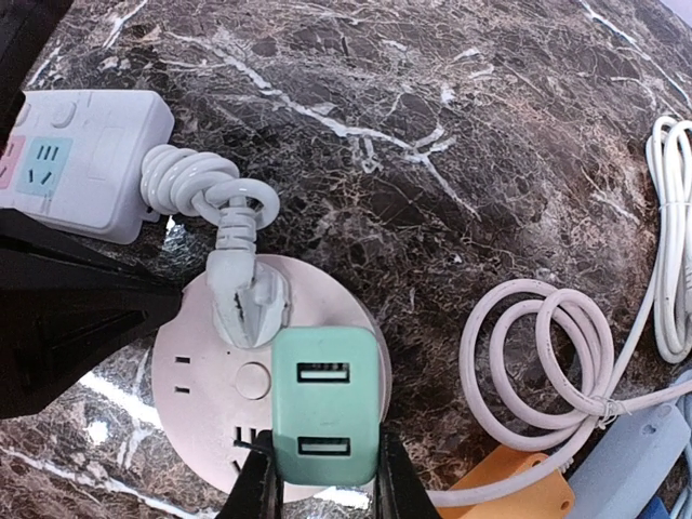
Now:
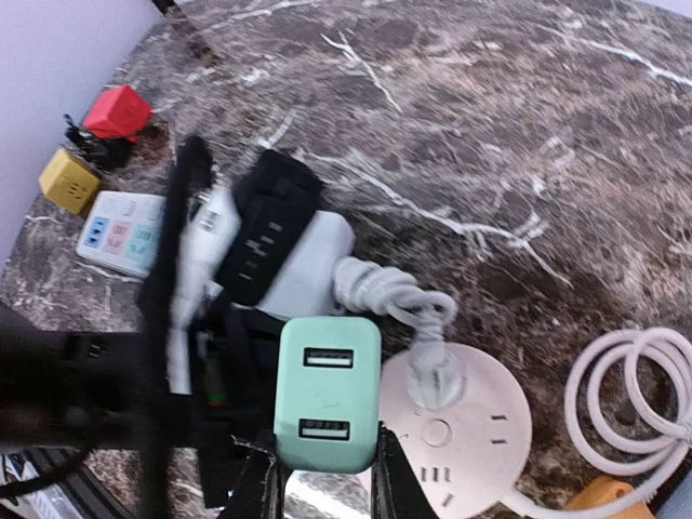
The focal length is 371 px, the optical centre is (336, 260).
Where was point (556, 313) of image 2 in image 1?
[458, 248]
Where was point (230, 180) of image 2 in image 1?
[69, 63]
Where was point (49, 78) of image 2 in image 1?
out of view
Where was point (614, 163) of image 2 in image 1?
[539, 90]
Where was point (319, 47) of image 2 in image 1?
out of view
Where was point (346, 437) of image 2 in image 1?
moved
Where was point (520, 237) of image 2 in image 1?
[419, 150]
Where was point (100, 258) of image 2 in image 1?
out of view
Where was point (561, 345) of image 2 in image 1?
[463, 288]
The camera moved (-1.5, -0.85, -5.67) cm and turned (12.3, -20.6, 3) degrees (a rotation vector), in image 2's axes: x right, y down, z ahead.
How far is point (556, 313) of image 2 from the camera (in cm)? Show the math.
In image 1: (458, 248)
Lens distortion: too large to triangulate
Depth ~ 20.6 cm
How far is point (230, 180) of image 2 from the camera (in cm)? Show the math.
In image 1: (69, 63)
Lens distortion: too large to triangulate
Depth ~ 33.3 cm
